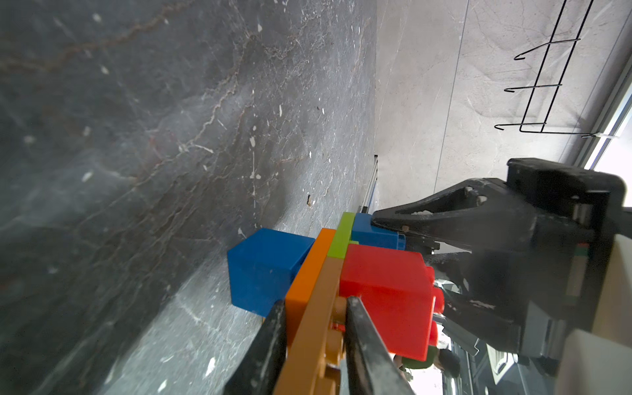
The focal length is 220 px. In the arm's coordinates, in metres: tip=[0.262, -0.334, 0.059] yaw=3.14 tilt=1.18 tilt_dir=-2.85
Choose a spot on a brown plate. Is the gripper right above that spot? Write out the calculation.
Brown plate: pixel (318, 328)
Going straight down, the gripper lands at: (250, 293)
Error right in the picture ≈ -0.022 m (measured parallel to the ground, though from here the point appears right of the landing spot)
Error up in the picture ≈ 0.015 m (measured parallel to the ground, though from here the point appears below the landing spot)
Picture right, in the arm's axes = (cos(yaw), sin(yaw)) = (cos(3.14), sin(3.14)) = (-1.000, 0.002)
Picture up, in the arm's axes = (-sin(yaw), cos(yaw)) = (-0.002, -1.000)
Move = error right × picture right + error up × picture up = -0.022 × (-1.000, 0.002) + 0.015 × (-0.002, -1.000) = (0.022, -0.015) m
Goal = tip + move = (0.262, -0.334) + (0.022, -0.015) = (0.284, -0.349) m
Length of the move = √(0.022² + (-0.015)²) = 0.027 m
Lined up (within 0.02 m)? 0.027 ≥ 0.02, so no
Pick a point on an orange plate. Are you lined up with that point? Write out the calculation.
Orange plate: pixel (308, 274)
Going straight down, the gripper lands at: (250, 293)
Error right in the picture ≈ 0.000 m
Error up in the picture ≈ 0.017 m
Picture right, in the arm's axes = (cos(yaw), sin(yaw)) = (cos(3.14), sin(3.14)) = (-1.000, 0.002)
Picture up, in the arm's axes = (-sin(yaw), cos(yaw)) = (-0.002, -1.000)
Move = error right × picture right + error up × picture up = 0.000 × (-1.000, 0.002) + 0.017 × (-0.002, -1.000) = (0.000, -0.017) m
Goal = tip + move = (0.262, -0.334) + (0.000, -0.017) = (0.262, -0.351) m
Length of the move = √(0.000² + (-0.017)²) = 0.017 m
Lined up (within 0.02 m)? 0.017 < 0.02, so yes
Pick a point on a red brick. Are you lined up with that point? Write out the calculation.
Red brick: pixel (385, 300)
Going straight down, the gripper lands at: (250, 293)
Error right in the picture ≈ 0.007 m
Error up in the picture ≈ 0.009 m (measured parallel to the ground, though from here the point appears below the landing spot)
Picture right, in the arm's axes = (cos(yaw), sin(yaw)) = (cos(3.14), sin(3.14)) = (-1.000, 0.002)
Picture up, in the arm's axes = (-sin(yaw), cos(yaw)) = (-0.002, -1.000)
Move = error right × picture right + error up × picture up = 0.007 × (-1.000, 0.002) + 0.009 × (-0.002, -1.000) = (-0.007, -0.009) m
Goal = tip + move = (0.262, -0.334) + (-0.007, -0.009) = (0.255, -0.343) m
Length of the move = √((-0.007)² + (-0.009)²) = 0.011 m
Lined up (within 0.02 m)? 0.011 < 0.02, so yes
